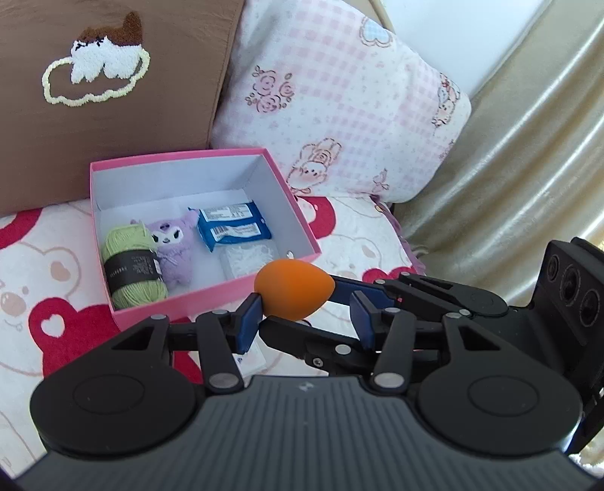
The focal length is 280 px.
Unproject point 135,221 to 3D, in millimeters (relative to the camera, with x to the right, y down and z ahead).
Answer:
(-260, -17, 380)

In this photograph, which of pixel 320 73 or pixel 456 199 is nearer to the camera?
pixel 320 73

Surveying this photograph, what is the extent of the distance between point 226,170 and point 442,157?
0.604 meters

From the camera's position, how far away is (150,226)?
0.368 m

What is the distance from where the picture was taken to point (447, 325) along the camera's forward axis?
0.086 metres

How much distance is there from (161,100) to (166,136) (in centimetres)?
5.9

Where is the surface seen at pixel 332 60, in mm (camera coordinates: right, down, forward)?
(45, -274, 388)

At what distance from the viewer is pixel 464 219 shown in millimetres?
866

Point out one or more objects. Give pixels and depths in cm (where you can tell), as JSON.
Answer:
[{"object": "pink box", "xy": [298, 211], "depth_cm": 42.5}, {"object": "clear packet", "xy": [247, 260]}, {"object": "gold curtain", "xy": [509, 162], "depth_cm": 71.0}, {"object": "orange egg-shaped sponge", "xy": [295, 289], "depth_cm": 15.3}, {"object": "purple plush", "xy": [174, 249], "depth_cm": 36.4}, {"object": "small white carton", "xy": [250, 357]}]

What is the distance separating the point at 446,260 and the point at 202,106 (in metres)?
0.847

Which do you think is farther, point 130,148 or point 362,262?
point 362,262

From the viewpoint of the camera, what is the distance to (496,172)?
75.4 cm

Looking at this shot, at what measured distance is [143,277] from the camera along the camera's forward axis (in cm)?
28.9

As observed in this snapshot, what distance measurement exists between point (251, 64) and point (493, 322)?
0.437 meters

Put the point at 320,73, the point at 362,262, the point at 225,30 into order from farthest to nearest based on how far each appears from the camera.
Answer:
the point at 362,262
the point at 320,73
the point at 225,30

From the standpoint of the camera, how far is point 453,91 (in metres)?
0.550

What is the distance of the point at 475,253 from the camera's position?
2.549ft

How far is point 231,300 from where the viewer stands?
0.389m
